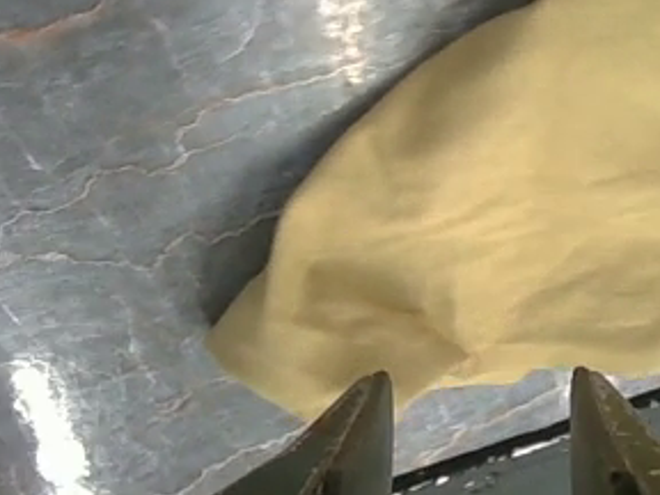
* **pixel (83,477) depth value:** 28.1 centimeters
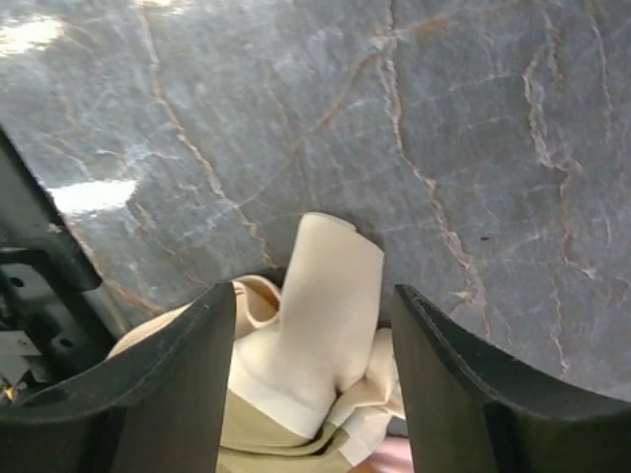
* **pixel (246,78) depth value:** 15.8 centimeters
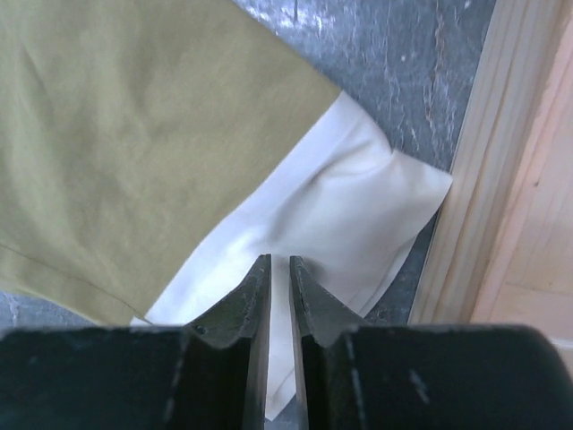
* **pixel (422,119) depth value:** 14.3 centimeters
